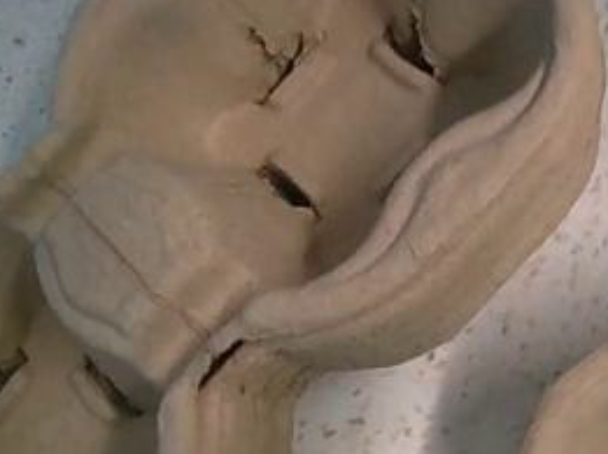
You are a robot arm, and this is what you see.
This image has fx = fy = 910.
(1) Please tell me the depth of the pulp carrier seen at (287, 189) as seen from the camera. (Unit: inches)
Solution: 8.6 inches.
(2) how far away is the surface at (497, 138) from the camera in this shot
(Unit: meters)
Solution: 0.164 meters.
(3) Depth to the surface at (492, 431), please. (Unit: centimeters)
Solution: 24.3 centimeters.
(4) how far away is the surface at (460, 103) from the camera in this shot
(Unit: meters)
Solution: 0.208 meters.
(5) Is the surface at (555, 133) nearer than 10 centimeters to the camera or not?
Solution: No.
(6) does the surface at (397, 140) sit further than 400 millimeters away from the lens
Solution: No.
